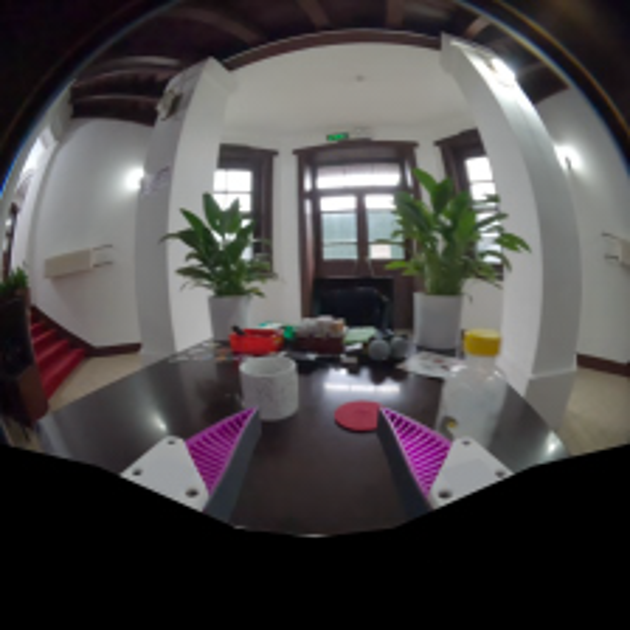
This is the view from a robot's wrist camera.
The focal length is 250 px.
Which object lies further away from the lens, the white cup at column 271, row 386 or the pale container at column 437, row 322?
The pale container.
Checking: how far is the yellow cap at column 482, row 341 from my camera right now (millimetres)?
Approximately 175 millimetres.
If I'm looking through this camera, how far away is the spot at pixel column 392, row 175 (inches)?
Approximately 125.9 inches.
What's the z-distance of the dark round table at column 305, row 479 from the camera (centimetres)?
Approximately 22.9 centimetres.
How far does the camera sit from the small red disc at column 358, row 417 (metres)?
Approximately 0.352 metres.
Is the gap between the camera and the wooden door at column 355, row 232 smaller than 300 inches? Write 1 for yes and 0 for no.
1
